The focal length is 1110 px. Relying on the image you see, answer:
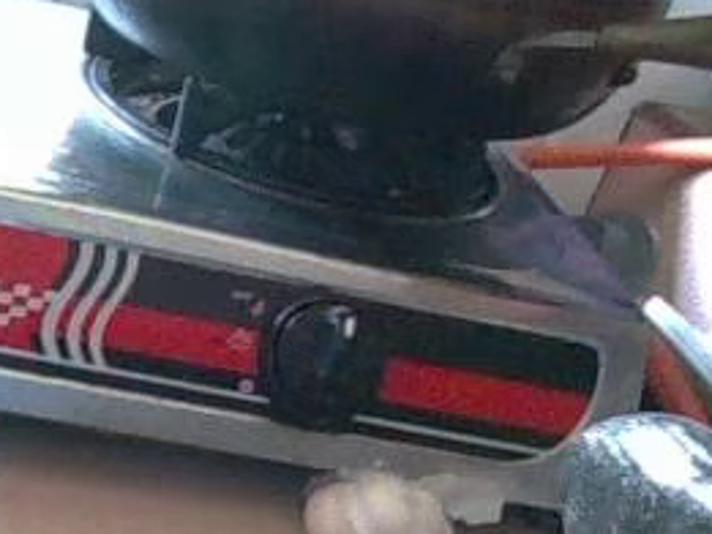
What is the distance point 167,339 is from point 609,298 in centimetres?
18.8

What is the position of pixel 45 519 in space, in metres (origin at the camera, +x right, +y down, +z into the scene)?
(-0.109, 0.088, 0.372)

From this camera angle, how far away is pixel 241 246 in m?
0.41

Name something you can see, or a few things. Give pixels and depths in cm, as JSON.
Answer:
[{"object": "garlic bulb", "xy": [380, 521], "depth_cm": 39.8}]

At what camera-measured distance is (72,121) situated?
1.569 ft

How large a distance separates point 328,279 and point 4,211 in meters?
0.12

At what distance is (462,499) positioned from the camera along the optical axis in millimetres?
409

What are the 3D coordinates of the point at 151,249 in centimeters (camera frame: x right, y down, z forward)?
(-7.5, -0.7, 40.1)

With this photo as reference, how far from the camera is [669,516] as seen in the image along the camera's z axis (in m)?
0.09

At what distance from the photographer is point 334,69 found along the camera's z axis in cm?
44.5

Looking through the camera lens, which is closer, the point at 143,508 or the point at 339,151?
the point at 143,508

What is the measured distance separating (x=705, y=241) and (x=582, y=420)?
0.34 m

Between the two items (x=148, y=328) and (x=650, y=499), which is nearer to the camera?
(x=650, y=499)

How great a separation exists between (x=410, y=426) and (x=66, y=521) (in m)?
0.13

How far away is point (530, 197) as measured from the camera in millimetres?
580

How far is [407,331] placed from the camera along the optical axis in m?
0.42

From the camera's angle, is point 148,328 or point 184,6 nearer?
point 148,328

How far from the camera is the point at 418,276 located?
0.43 meters
